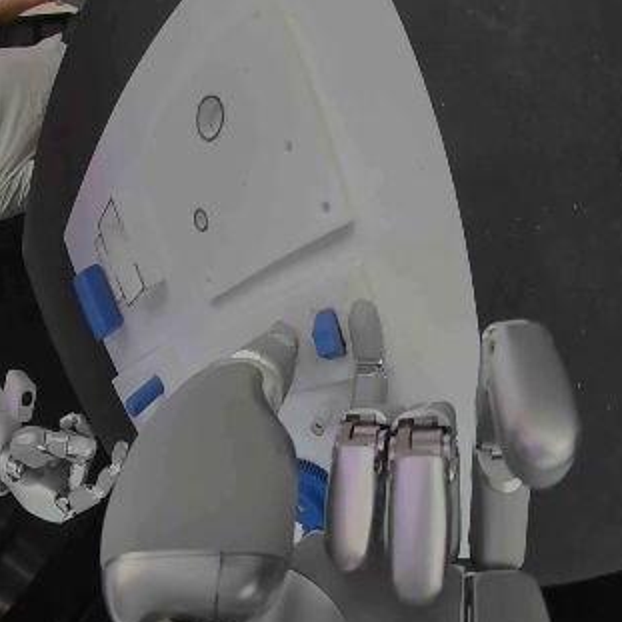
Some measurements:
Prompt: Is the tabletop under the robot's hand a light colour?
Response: Yes, the tabletop is white or light grey.

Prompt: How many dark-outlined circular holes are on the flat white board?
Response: There are two dark-outlined circular holes on the board.

Prompt: Quick check: how far is the surface at (109,391) from the small blue peg near (327,335) in mm? Roughly is fine.
Response: Approximately 406 millimetres

Prompt: Find the distance between the small blue peg near (327,335) and the camera. (Unit: mm) Roughly is fine.
Response: Approximately 136 millimetres

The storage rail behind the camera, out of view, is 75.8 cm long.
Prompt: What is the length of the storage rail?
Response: 75.8 cm

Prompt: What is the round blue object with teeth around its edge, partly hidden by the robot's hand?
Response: A blue gear

